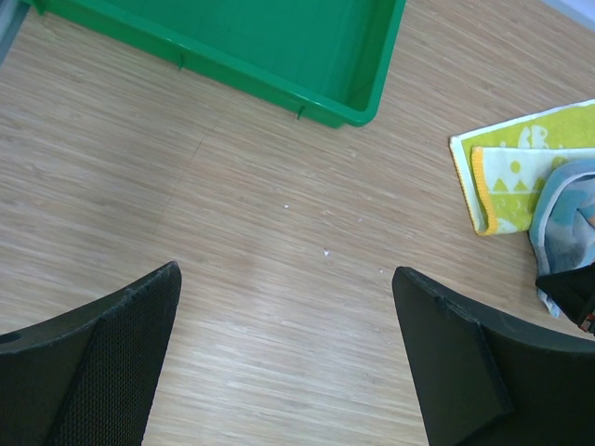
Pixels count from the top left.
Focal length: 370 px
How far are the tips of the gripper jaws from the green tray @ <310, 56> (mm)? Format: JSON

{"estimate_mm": 316}

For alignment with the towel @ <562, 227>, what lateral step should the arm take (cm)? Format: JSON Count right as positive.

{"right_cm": 33.3}

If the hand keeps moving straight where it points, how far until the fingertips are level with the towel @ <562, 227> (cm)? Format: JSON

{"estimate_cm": 20.0}

